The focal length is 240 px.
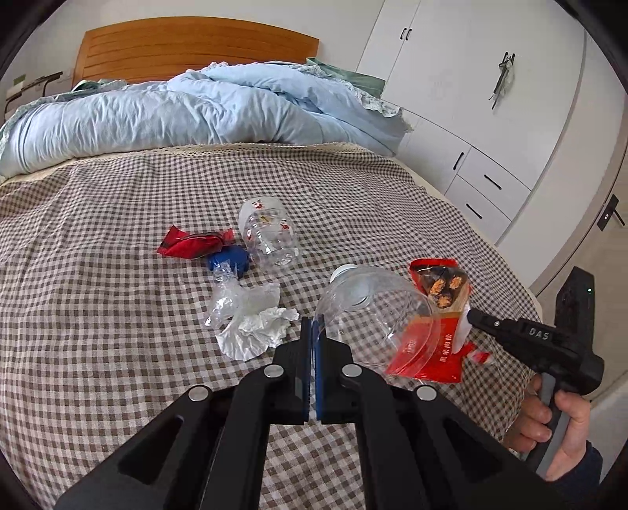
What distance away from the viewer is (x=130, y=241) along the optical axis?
0.257m

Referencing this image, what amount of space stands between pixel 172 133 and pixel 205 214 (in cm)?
28.3

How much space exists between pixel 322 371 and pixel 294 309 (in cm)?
17.9

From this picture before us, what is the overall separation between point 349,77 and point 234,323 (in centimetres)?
78.6

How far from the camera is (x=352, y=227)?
432mm

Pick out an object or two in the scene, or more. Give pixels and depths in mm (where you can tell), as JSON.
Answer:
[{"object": "clear plastic bag", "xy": [224, 299]}, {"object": "flat red wrapper", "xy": [190, 246], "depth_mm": 257}, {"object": "headboard", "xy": [188, 47]}, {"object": "clear bottle", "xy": [269, 235]}, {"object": "blue duvet", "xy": [196, 113], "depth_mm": 440}, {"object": "white tissue", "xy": [257, 333], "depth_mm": 228}]

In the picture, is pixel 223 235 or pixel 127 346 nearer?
pixel 127 346

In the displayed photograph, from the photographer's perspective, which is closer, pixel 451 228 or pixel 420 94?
pixel 451 228

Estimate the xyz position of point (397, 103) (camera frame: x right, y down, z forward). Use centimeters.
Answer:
(60.6, -111.8, 133.7)

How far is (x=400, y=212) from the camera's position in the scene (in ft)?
1.840

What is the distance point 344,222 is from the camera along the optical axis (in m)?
0.425

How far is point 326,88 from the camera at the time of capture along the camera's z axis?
57.1 cm

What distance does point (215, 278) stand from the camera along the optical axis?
26.9 cm

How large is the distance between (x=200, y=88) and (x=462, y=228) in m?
0.856

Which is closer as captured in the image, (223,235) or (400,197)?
(223,235)

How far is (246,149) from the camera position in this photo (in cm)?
50.9

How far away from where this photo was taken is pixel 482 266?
0.507 metres

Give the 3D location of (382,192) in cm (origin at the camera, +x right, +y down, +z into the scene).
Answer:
(19.3, -19.2, 61.2)
